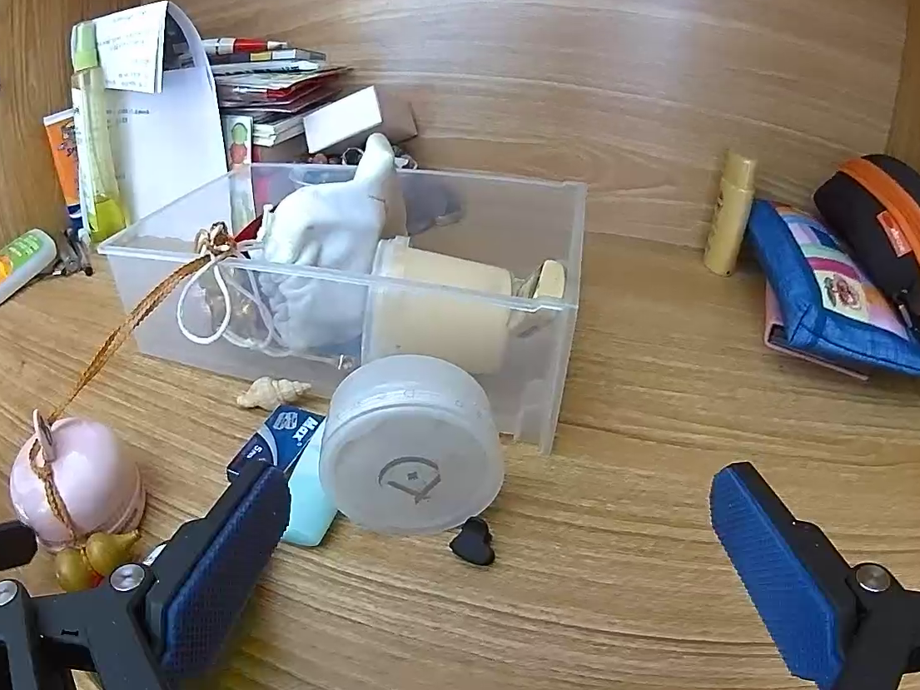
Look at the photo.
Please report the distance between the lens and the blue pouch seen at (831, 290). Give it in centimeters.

Roughly 26.2 centimeters.

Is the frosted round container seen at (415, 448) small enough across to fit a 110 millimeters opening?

Yep.

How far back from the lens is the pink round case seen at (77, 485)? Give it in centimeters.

Roughly 14.7 centimeters.

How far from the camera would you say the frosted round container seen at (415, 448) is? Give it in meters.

Roughly 0.164 meters.

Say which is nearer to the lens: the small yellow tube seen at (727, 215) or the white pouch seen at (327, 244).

The white pouch.

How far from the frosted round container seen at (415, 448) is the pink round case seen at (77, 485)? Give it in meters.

Roughly 0.143 meters.

